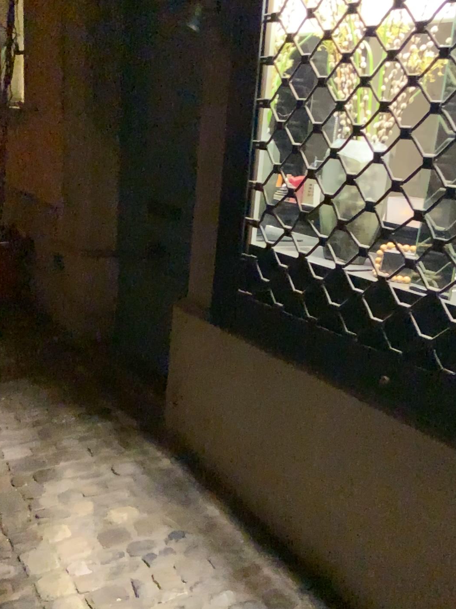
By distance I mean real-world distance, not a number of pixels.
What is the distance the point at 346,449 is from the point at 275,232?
0.74 metres

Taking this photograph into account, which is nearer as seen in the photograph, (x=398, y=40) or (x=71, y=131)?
(x=398, y=40)

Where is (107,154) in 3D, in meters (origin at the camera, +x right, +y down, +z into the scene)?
(-0.59, -0.73, 3.43)

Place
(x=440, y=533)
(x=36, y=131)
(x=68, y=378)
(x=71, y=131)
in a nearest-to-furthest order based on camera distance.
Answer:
1. (x=440, y=533)
2. (x=68, y=378)
3. (x=71, y=131)
4. (x=36, y=131)

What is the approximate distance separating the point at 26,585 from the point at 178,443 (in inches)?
35.8

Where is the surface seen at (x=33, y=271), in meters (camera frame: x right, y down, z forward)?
(-1.13, -0.19, 4.01)

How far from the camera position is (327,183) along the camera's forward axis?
1950mm

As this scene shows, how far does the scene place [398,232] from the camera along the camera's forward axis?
1751 millimetres

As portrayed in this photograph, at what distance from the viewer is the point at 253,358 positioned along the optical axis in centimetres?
228

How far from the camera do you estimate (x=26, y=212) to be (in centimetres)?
404

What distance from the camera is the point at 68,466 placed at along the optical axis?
8.00 feet

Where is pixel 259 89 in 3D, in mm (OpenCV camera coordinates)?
(98, -663, 2160)

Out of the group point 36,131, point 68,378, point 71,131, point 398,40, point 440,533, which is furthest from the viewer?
point 36,131

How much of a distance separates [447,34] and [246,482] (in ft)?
4.88

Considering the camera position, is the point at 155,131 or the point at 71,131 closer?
the point at 155,131

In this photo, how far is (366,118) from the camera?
1824 millimetres

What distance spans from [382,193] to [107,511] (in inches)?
51.6

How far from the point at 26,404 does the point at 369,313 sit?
1.63 meters

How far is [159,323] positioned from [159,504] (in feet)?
3.48

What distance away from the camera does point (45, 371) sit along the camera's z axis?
3184mm

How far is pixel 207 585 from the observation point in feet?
6.27

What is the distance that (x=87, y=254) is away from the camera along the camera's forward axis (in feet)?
11.8
